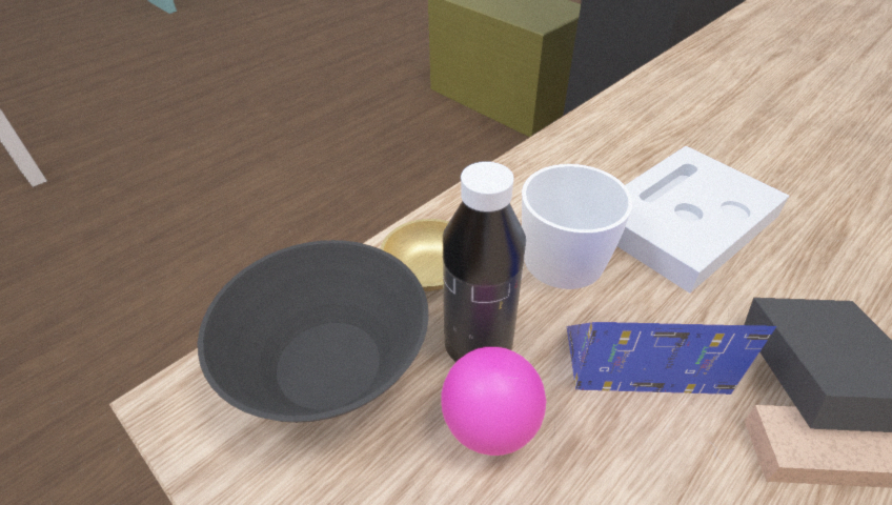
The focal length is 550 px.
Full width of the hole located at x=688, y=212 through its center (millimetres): 25
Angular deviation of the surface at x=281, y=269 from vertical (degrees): 30
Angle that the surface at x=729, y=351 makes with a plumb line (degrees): 0
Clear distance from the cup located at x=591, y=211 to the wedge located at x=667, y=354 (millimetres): 39
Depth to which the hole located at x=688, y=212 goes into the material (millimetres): 9
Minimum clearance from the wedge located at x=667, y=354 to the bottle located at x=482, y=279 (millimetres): 43
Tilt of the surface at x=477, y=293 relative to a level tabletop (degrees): 90
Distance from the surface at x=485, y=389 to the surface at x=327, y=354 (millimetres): 143
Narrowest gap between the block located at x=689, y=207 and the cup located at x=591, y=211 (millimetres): 11
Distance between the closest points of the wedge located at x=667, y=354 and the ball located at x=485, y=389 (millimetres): 35
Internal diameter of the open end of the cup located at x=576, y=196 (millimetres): 80
